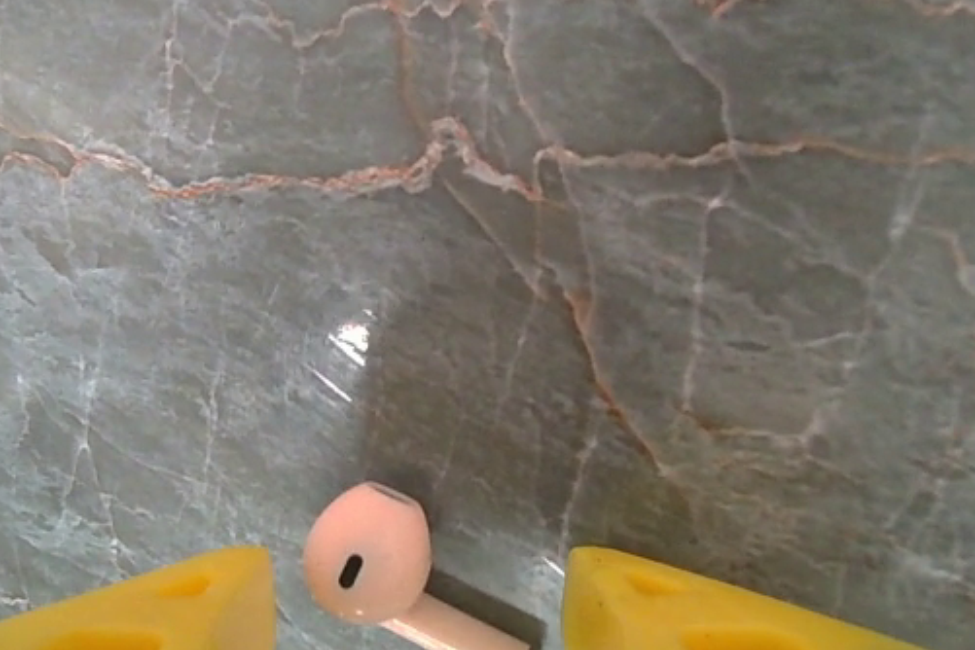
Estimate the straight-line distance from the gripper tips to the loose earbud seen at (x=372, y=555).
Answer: 7 mm
